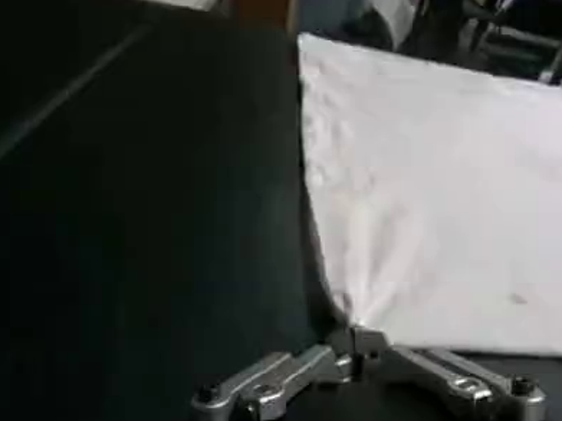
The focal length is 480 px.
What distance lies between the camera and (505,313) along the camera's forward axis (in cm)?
25.9

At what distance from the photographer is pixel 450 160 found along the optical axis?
40.2 cm

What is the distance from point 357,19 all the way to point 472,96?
3.52m

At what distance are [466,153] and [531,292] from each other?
0.578 feet

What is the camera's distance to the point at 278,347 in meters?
0.22

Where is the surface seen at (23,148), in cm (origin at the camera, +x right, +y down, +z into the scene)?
(-16.3, -3.9, 32.1)

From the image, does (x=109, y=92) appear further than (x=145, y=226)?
Yes

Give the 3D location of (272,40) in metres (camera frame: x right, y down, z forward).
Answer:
(-0.009, -0.206, 0.586)

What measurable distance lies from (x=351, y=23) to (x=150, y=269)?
3939mm

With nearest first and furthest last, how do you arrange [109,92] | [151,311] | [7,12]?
[151,311] → [109,92] → [7,12]

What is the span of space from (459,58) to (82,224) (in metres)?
1.56

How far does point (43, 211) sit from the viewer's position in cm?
27.5

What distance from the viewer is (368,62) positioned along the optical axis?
574 mm

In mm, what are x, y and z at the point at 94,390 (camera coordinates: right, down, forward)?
(-74, 72, 194)

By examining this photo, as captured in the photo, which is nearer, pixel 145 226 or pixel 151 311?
pixel 151 311

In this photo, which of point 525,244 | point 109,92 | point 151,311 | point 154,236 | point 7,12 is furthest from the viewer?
point 7,12

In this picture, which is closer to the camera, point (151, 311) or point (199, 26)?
point (151, 311)

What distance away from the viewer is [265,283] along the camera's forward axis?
0.838 feet

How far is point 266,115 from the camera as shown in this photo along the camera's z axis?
42.0cm

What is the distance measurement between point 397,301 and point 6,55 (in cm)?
38.2

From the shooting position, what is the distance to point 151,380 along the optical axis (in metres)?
0.20

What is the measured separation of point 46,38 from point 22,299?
332mm

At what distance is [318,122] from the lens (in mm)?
421
